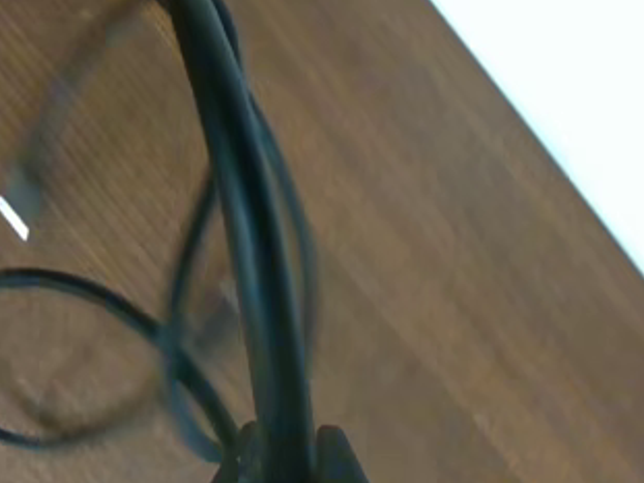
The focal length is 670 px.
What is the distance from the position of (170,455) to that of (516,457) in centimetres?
19.5

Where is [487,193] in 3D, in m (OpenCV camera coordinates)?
(0.098, -0.029, 0.403)

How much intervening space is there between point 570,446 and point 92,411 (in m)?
0.271

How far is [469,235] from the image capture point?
39.6cm

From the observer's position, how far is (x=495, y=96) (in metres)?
0.412

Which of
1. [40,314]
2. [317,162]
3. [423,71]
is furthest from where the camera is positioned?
[423,71]

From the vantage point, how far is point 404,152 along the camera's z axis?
15.32 inches

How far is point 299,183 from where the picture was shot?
0.368 meters

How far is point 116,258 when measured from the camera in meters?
0.335

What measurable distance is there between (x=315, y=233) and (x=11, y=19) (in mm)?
191

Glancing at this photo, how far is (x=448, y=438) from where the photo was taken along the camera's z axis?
378 millimetres

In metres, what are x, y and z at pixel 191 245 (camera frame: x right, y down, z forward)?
(-0.068, 0.002, 0.347)

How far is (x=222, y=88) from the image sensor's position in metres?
0.084

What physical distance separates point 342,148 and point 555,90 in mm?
124

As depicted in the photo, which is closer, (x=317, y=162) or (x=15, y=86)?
(x=15, y=86)

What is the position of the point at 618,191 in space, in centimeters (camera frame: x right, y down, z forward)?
(17.3, -2.9, 39.6)

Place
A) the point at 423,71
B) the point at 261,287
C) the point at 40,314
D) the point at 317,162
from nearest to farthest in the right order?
the point at 261,287 < the point at 40,314 < the point at 317,162 < the point at 423,71

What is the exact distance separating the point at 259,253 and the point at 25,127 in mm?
291

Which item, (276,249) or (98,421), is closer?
(276,249)

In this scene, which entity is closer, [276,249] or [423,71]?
[276,249]

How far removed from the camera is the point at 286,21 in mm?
376

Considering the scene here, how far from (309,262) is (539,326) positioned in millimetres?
146

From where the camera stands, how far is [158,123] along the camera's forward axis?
13.71 inches
